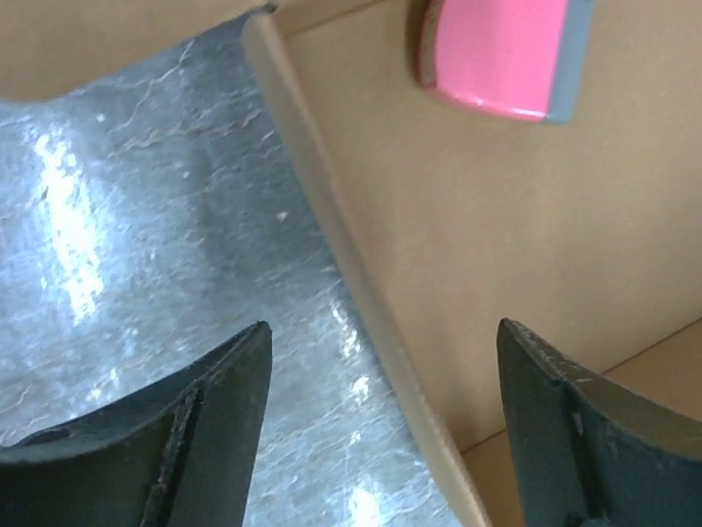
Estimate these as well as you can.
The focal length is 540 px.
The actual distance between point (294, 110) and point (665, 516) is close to 4.2 in.
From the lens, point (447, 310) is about 8.3 in away.
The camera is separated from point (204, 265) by 7.4 in.
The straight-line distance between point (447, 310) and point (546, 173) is 2.6 in.
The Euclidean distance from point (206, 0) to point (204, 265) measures 4.0 in.
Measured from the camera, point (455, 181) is 7.8 in away.
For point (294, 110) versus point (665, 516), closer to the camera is point (665, 516).
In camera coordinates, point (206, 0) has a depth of 4.0 in.
